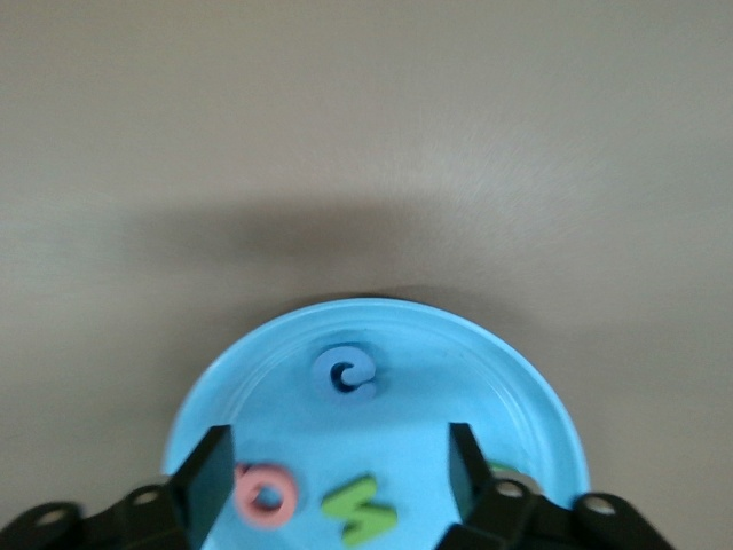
Looking down the gripper's axis, the fingertips are behind the blue plate at 447,371 by 0.05m.
To center the blue plate at 447,371 on the tool axis, the gripper moves 0.05m right and 0.01m up.
